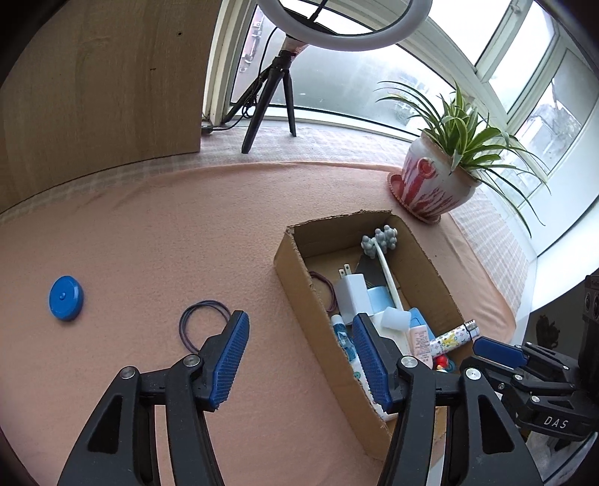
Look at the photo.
what depth is pixel (309, 446) at
Give it in centimeters. Return JSON.
=> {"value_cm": 16.2}
Where along the depth axis is the peach tablecloth near (169, 232), counting from the camera in centimeters? Return JSON.
=> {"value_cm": 23.7}
Looking at this photo, what's the depth of pixel (218, 359) in centimeters? Return JSON.
=> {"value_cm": 7.7}
Quick one: depth of pixel (303, 435) in centimeters? Return JSON.
=> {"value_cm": 16.7}
Who's closer to the camera, pixel (229, 265) or pixel (263, 424)? Return JSON.
=> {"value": "pixel (263, 424)"}
